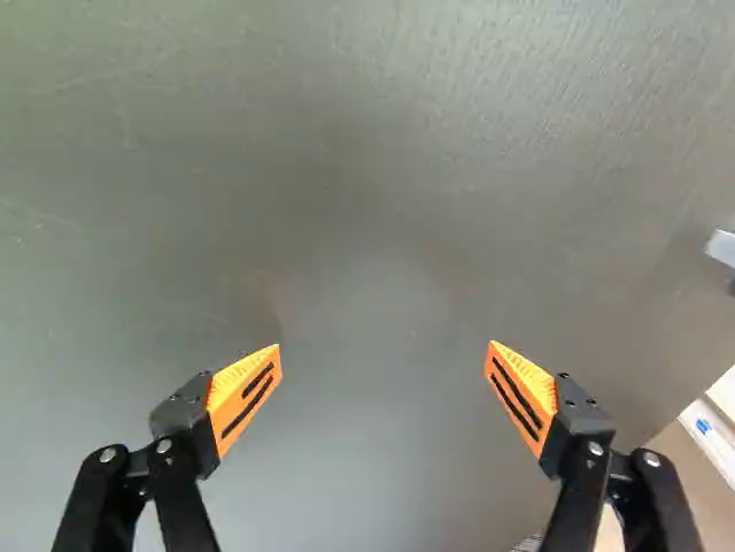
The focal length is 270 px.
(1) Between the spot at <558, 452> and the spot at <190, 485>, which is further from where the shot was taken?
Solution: the spot at <558, 452>
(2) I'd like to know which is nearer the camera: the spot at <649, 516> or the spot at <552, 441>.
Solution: the spot at <649, 516>
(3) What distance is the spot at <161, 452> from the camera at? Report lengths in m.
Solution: roughly 0.097 m
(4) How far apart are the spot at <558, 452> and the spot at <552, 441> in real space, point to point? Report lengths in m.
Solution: roughly 0.004 m
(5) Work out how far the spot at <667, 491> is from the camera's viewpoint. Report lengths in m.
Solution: roughly 0.085 m
